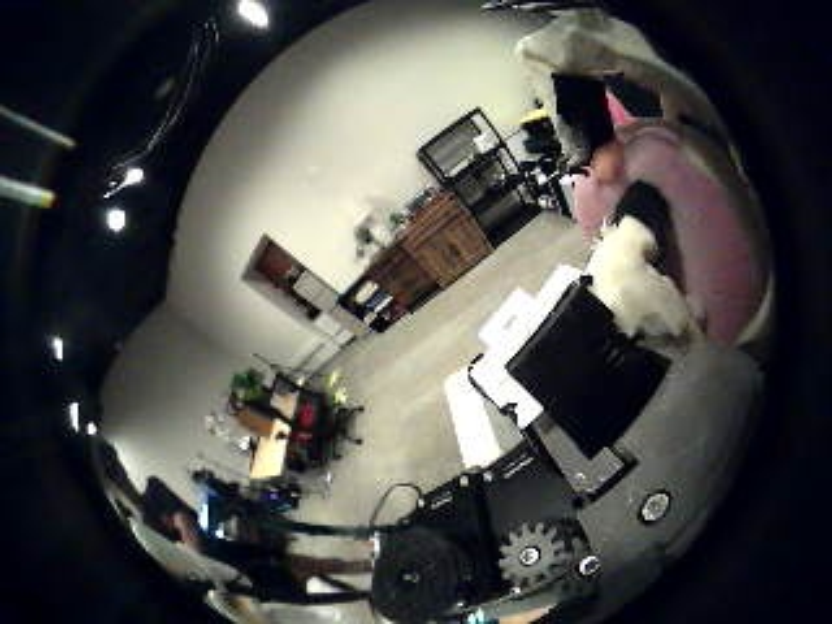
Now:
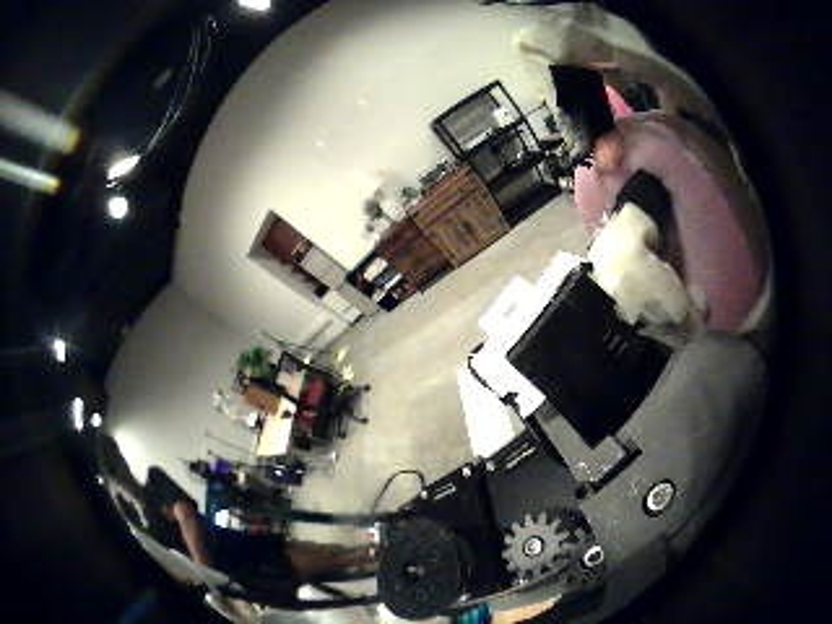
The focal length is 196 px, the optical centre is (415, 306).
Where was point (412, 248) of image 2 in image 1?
[400, 271]
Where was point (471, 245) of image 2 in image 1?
[457, 267]
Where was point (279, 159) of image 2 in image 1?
[273, 185]
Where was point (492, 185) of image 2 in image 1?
[475, 209]
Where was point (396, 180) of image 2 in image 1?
[384, 206]
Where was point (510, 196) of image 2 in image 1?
[492, 218]
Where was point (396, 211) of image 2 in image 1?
[385, 236]
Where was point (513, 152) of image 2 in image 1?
[494, 176]
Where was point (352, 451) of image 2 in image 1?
[347, 471]
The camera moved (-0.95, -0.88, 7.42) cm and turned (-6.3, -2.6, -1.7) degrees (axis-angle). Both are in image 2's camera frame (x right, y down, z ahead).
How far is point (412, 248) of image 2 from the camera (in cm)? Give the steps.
Match in image 1: (400, 271)
Lens distortion: small
Without the rotation = (400, 271) rotated by (6.3, 2.6, 1.7) degrees = (410, 248)
Disparity in x = 410 - 412 = -2 px, too small to triangulate
Estimated depth ≈ 220.5 cm
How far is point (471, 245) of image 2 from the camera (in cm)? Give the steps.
Match in image 1: (457, 267)
Lens distortion: small
Without the rotation = (457, 267) rotated by (6.3, 2.6, 1.7) degrees = (469, 245)
Disparity in x = 469 - 471 = -2 px, too small to triangulate
Estimated depth ≈ 209.3 cm
